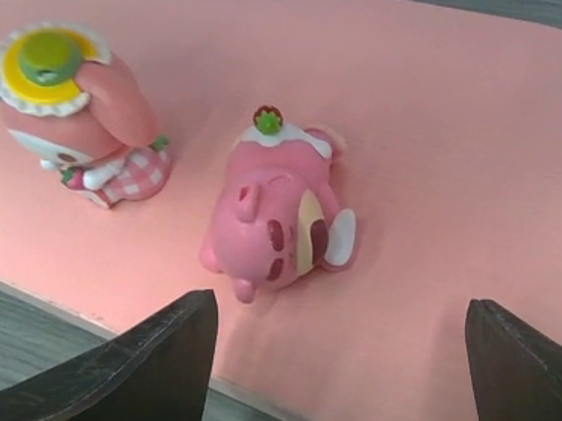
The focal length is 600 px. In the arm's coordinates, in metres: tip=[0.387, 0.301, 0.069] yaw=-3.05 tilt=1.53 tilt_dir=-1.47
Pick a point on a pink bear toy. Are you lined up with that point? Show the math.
Pink bear toy: pixel (279, 221)
Spot straight below the gripper: (346, 354)
Error right in the picture ~ -0.014 m
Error up in the picture ~ 0.022 m
Picture right, in the arm's axes = (cos(yaw), sin(yaw)) = (cos(-3.05), sin(-3.05)) = (-0.996, -0.091)
Picture up, in the arm's axes = (-sin(yaw), cos(yaw)) = (0.091, -0.996)
Move = error right * picture right + error up * picture up = -0.014 * (-0.996, -0.091) + 0.022 * (0.091, -0.996) = (0.016, -0.021) m
Target = tip + move = (0.387, 0.301) + (0.016, -0.021) = (0.403, 0.280) m
Distance to move = sqrt(0.016**2 + (-0.021)**2) = 0.026 m
Lined up (within 0.02 m)? 0.026 >= 0.02, so no
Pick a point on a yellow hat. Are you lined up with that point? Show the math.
Yellow hat: pixel (34, 64)
Spot straight below the gripper: (346, 354)
Error right in the picture ~ -0.080 m
Error up in the picture ~ 0.061 m
Picture right, in the arm's axes = (cos(yaw), sin(yaw)) = (cos(-3.05), sin(-3.05)) = (-0.996, -0.091)
Picture up, in the arm's axes = (-sin(yaw), cos(yaw)) = (0.091, -0.996)
Move = error right * picture right + error up * picture up = -0.080 * (-0.996, -0.091) + 0.061 * (0.091, -0.996) = (0.085, -0.053) m
Target = tip + move = (0.387, 0.301) + (0.085, -0.053) = (0.472, 0.248) m
Distance to move = sqrt(0.085**2 + (-0.053)**2) = 0.100 m
Lined up (within 0.02 m)? 0.100 >= 0.02, so no
